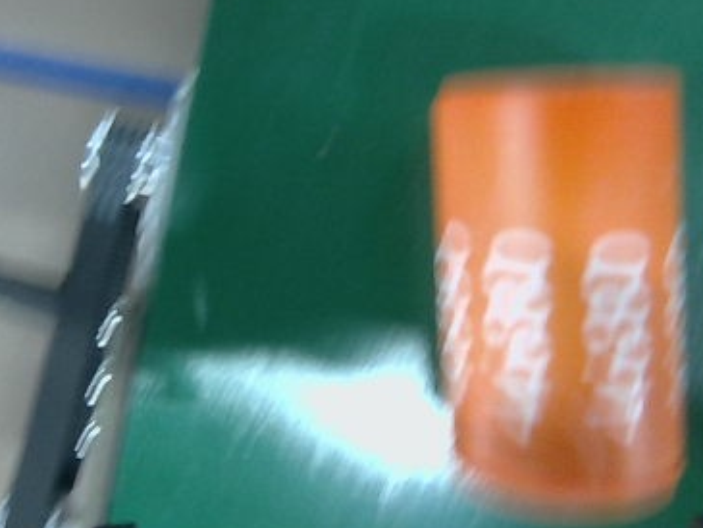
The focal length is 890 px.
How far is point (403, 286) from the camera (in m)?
0.197
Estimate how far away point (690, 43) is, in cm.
18.9
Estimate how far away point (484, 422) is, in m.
0.168
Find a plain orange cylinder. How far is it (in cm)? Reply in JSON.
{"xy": [555, 158], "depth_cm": 15.7}
